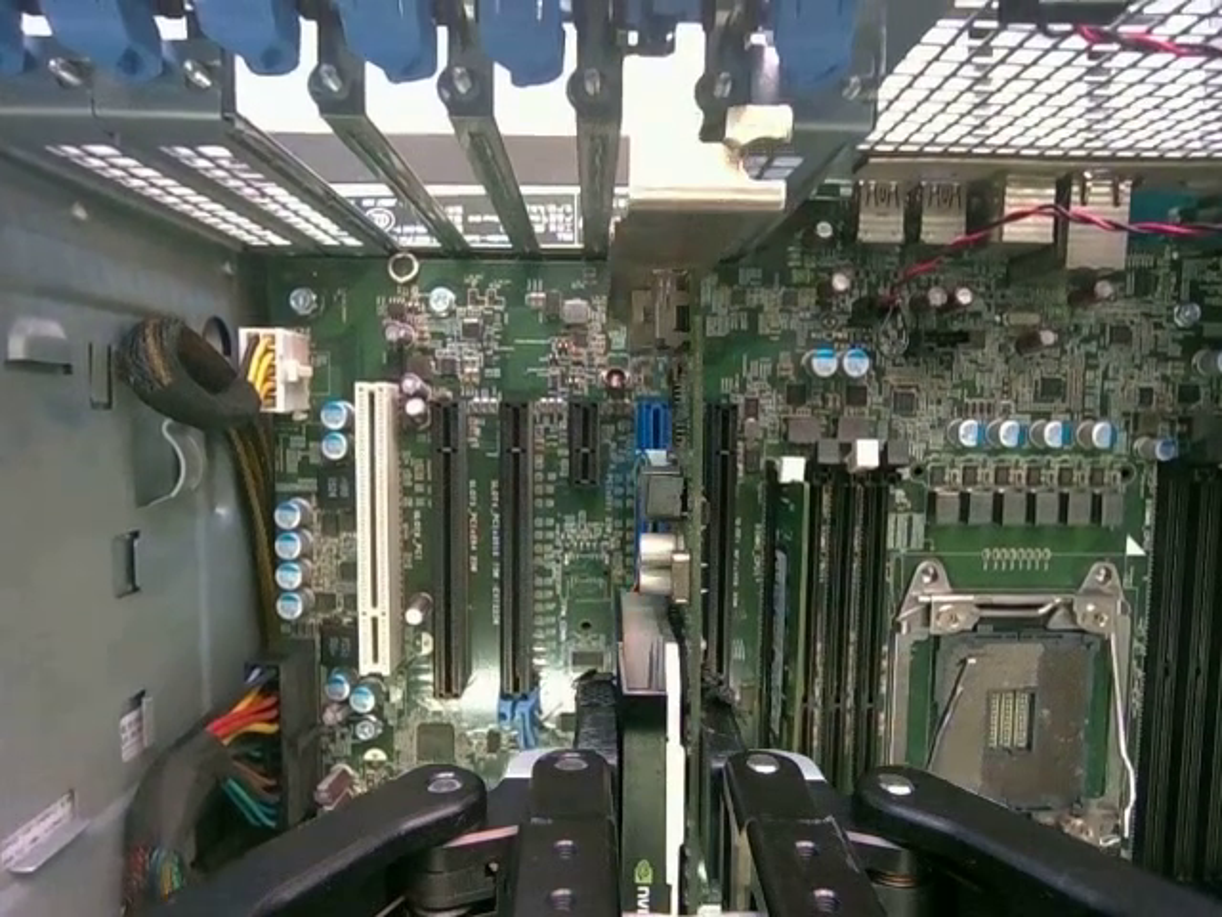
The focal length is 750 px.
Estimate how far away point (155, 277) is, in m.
0.180
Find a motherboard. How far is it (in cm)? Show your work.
Position in the image: (898, 478)
Edge pixels: (278, 472), (1156, 539)
Size in pixels = √((1156 − 278)² + (539 − 472)²) = 881 px
Actual size ≈ 27.5 cm
Distance from the camera = focal length × actual size / size in pixels = 750 × 27.5 / 881 = 23.4 cm
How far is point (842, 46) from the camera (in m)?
0.106
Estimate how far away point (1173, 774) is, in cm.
24.0
